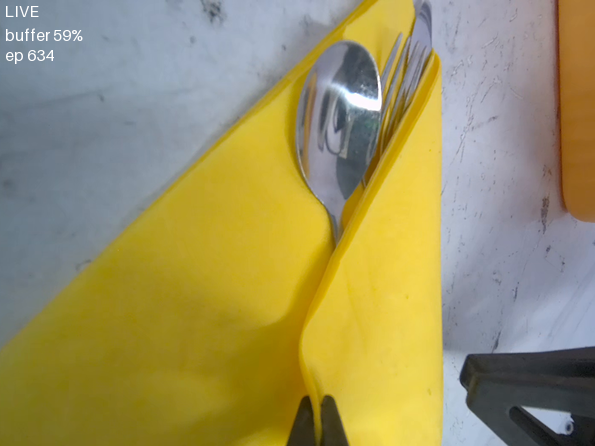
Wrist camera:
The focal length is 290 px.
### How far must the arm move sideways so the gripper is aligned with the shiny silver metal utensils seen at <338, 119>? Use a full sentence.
To be in line with the shiny silver metal utensils seen at <338, 119>, the fingertips should slide 7 mm to the right.

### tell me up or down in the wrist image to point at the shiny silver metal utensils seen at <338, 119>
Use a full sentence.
To point straight at the shiny silver metal utensils seen at <338, 119>, the robot's hand shifts in its camera picture up.

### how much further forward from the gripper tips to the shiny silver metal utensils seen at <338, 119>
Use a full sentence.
In the pointing direction, the distance still to close between the jaws and the shiny silver metal utensils seen at <338, 119> is 34 mm.

